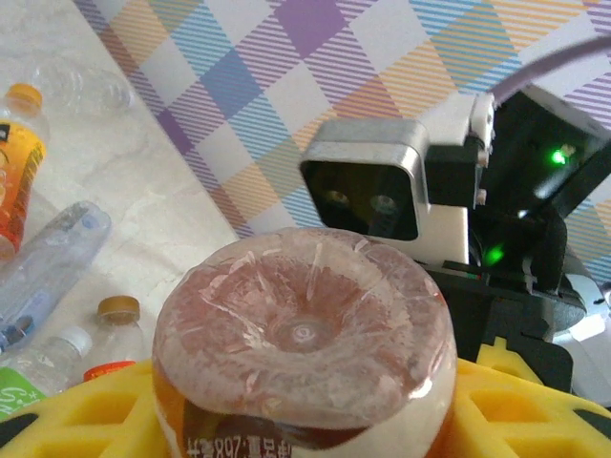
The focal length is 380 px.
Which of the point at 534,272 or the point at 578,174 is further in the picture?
the point at 534,272

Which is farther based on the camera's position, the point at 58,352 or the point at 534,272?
the point at 58,352

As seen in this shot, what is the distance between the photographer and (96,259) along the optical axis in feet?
1.404

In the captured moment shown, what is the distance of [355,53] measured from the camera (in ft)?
1.930

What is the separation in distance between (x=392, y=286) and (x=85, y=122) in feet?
1.822

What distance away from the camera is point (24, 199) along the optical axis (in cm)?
33.5

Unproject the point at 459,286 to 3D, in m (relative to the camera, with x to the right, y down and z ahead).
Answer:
(0.061, 0.022, 0.143)

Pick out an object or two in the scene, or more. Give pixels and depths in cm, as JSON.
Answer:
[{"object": "bottle", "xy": [305, 324], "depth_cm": 7.0}]

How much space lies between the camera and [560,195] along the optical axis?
189mm

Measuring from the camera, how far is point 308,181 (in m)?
0.134

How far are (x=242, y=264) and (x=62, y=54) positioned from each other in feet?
2.009

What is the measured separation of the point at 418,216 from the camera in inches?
5.20

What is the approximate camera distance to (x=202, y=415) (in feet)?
0.176

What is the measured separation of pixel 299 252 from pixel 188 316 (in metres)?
0.026

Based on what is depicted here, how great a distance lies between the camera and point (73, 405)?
0.067 metres

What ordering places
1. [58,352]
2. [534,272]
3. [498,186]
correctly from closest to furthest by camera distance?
1. [498,186]
2. [534,272]
3. [58,352]

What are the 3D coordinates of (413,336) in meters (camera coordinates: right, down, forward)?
(0.018, 0.017, 0.060)

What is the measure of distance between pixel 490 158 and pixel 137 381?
179 millimetres
